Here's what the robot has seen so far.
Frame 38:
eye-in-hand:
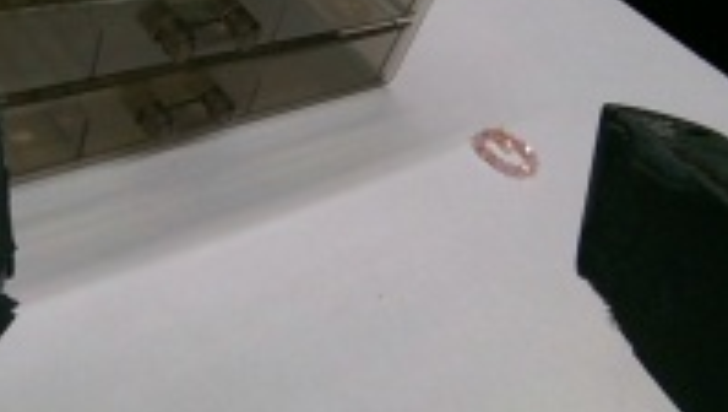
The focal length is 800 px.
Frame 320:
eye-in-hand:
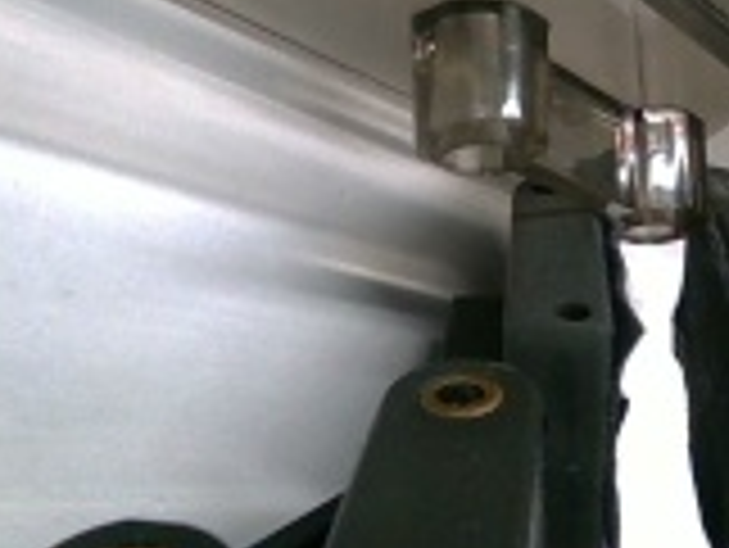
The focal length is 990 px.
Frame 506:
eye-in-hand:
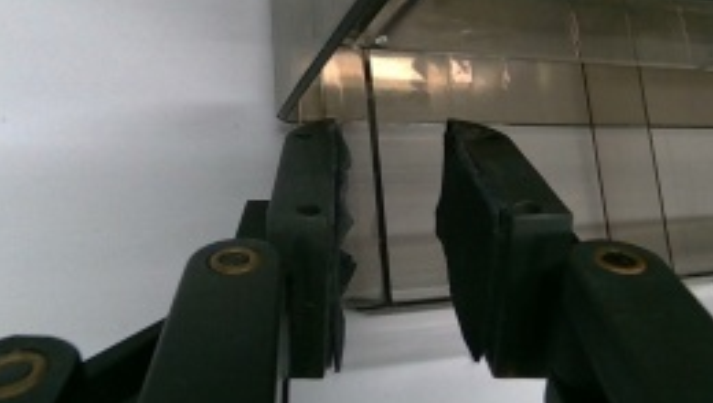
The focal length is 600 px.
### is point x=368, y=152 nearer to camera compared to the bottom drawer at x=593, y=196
yes

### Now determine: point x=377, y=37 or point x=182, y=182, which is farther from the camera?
point x=182, y=182

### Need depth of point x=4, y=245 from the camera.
roughly 11.0 centimeters

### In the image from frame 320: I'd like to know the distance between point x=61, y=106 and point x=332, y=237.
roughly 2.5 centimeters

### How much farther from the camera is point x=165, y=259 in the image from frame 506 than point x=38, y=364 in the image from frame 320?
4.8 centimeters

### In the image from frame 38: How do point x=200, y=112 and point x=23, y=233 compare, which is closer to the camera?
point x=23, y=233

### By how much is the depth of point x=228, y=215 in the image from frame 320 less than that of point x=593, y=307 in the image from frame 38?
22.5 centimeters

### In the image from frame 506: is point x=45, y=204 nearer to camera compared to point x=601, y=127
yes

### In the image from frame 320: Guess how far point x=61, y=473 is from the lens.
roughly 7.0 centimeters

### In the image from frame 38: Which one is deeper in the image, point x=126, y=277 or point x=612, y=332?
point x=612, y=332

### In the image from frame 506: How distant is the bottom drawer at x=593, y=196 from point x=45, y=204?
roughly 12.8 centimeters

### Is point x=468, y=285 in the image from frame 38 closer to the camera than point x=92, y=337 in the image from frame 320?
no

